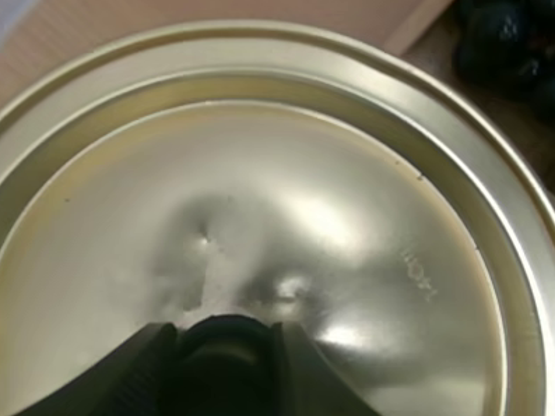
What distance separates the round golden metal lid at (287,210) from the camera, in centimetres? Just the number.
14.6
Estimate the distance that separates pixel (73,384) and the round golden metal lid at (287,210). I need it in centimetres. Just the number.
7.3
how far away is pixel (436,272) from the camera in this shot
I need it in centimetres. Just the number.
14.3
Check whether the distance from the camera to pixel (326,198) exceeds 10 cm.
yes
